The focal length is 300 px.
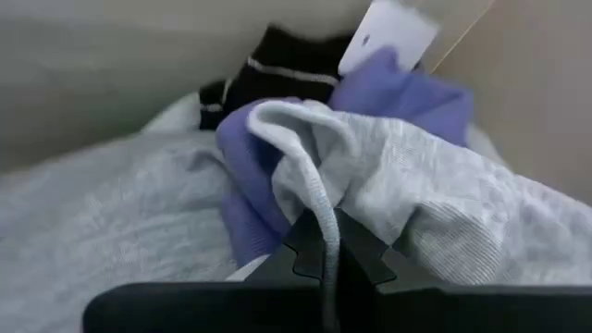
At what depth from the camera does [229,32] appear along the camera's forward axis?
13.2 cm

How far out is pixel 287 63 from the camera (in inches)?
5.47

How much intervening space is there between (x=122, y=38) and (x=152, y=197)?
69 mm

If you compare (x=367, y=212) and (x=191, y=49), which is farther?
(x=191, y=49)

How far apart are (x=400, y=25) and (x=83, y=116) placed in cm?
16.8

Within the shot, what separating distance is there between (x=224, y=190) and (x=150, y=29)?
0.07m

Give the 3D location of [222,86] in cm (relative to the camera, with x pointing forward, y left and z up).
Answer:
(14.4, 3.6, 3.9)

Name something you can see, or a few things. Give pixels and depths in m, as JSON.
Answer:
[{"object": "grey garment", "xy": [322, 205], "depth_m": 0.086}, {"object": "black white-striped sock", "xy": [277, 56], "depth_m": 0.138}]

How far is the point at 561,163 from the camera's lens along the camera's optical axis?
134 mm

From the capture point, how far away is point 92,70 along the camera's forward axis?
0.13 m

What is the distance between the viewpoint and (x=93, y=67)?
13.1cm

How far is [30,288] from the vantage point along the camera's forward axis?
0.09 meters

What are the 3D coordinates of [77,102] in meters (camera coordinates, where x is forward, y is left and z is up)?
(0.146, 0.108, 0.032)

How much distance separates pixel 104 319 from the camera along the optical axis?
0.04 metres

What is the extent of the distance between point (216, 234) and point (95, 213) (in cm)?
4.1

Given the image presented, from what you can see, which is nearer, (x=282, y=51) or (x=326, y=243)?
(x=326, y=243)

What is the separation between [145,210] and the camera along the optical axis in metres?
0.10

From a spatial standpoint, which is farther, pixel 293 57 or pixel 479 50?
pixel 479 50
